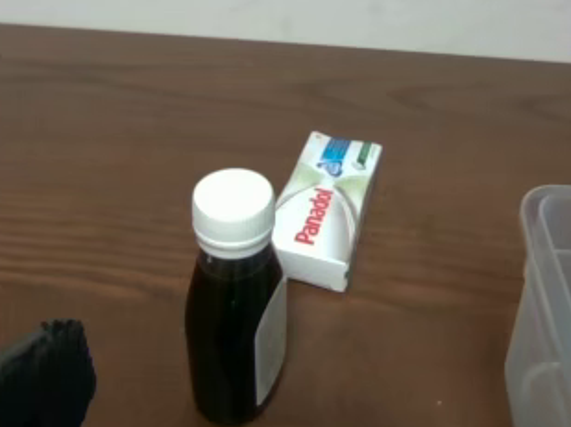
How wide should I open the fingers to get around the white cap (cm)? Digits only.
2.9

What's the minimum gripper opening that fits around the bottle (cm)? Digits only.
4.0

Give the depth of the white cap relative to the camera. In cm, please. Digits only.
21.9

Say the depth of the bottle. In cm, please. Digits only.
22.4

